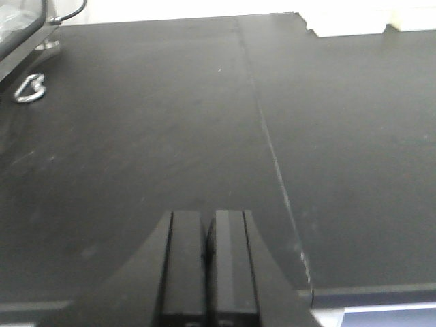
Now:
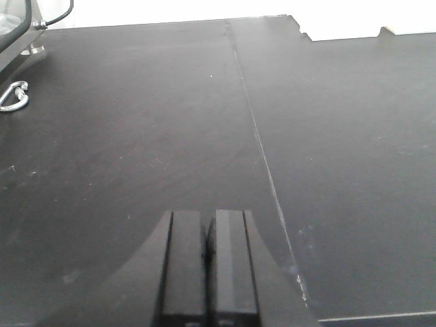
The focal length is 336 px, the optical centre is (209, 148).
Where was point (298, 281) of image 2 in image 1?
[302, 256]
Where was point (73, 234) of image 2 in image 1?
[90, 213]
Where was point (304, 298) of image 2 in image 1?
[306, 271]
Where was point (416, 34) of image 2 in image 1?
[421, 31]
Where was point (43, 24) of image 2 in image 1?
[57, 19]
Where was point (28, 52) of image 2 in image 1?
[43, 47]
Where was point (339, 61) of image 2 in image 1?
[345, 56]
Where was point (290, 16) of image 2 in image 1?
[297, 13]
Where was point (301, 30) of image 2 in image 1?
[307, 27]
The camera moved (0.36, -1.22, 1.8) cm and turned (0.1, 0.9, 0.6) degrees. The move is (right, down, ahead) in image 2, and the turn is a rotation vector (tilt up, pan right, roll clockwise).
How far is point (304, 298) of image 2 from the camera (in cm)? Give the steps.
In image 1: (306, 271)
Lens distortion: small
Corrected for the turn = (306, 271) rotated by (-0.1, -0.9, -0.6) degrees = (302, 270)
Shift in y = 270 - 298 = -28 px
Pixels from centre = 270 - 148 = 122 px
Depth = (focal length * move down - pixels from centre * move ahead) / shift = (336 * (-1.22) - 122 * 1.8) / (-28) = (-409.92 - 219.6) / (-28) = -629.52 / (-28) = 22.5 cm
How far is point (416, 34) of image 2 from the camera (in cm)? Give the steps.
In image 1: (421, 31)
Lens distortion: small
Corrected for the turn = (421, 31) rotated by (-0.1, -0.9, -0.6) degrees = (412, 31)
Shift in x = 412 - 416 = -4 px, too small to triangulate
Depth by eye ≈ 64.2 cm
